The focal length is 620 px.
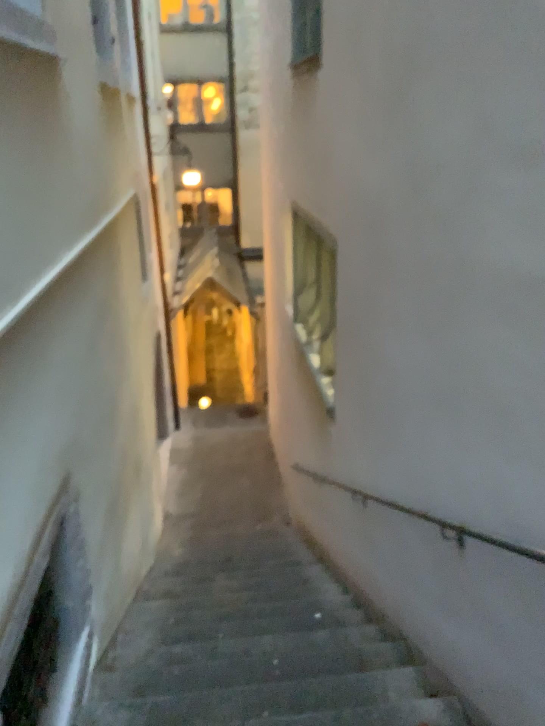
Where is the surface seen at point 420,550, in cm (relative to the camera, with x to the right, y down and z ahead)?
(70, 93, 292)

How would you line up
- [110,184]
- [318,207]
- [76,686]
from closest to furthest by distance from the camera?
[76,686], [110,184], [318,207]

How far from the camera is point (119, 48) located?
497 cm

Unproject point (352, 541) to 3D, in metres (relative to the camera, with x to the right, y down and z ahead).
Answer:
(0.56, 1.30, 4.27)

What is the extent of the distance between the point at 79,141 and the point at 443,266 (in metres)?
2.17

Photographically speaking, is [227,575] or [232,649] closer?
[232,649]

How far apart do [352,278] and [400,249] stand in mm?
901

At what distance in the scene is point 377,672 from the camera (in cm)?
302

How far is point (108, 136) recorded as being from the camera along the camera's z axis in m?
4.38

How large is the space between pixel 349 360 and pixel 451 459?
158cm

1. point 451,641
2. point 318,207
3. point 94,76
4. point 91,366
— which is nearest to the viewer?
point 451,641

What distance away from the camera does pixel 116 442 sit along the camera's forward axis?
13.4ft

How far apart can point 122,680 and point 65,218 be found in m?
2.32

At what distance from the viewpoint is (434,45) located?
2.33 meters

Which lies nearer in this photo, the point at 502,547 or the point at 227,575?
the point at 502,547

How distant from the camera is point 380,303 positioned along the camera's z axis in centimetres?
331

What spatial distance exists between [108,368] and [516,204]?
110 inches

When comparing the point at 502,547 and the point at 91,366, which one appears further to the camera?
the point at 91,366

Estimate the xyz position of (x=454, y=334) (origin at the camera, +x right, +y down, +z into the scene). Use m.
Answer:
(0.70, -0.08, 2.35)

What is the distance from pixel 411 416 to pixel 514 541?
103cm

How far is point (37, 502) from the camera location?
2291mm

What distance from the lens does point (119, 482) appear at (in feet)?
13.4

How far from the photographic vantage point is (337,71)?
3.85 m
